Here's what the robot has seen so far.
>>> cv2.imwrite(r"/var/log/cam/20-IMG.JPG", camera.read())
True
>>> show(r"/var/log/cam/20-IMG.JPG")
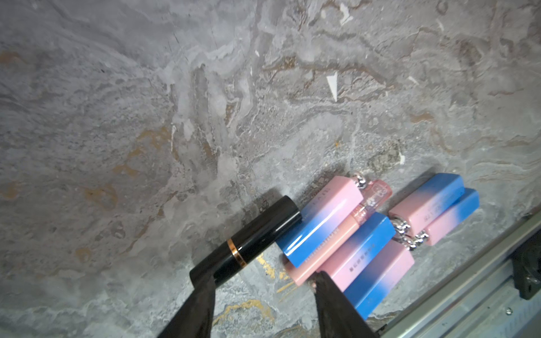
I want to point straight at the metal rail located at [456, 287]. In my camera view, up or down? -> down
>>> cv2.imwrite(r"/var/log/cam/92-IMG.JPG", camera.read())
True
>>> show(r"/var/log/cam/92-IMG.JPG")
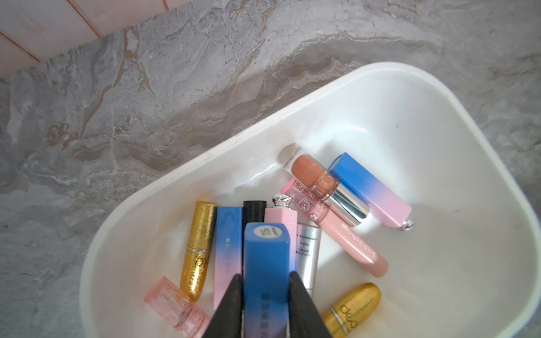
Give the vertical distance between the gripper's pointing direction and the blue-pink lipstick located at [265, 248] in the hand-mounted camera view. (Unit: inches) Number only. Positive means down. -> -1.2
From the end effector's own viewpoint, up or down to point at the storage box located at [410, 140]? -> up
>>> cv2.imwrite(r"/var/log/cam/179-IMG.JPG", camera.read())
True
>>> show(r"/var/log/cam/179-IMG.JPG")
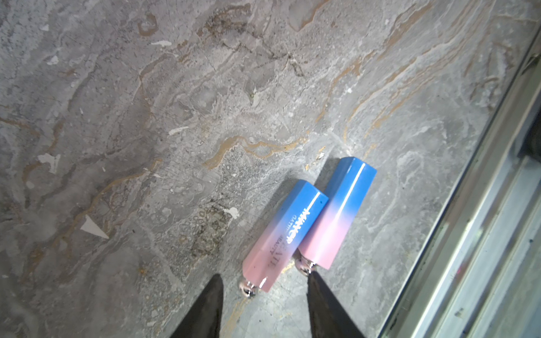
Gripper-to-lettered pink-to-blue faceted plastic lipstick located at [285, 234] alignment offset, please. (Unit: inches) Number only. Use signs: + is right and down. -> 0.5, -0.1
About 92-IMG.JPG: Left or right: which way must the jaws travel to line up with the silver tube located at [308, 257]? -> right
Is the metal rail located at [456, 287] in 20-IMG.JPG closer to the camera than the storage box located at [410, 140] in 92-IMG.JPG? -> no
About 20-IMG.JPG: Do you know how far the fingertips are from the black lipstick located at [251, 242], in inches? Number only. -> 0.9
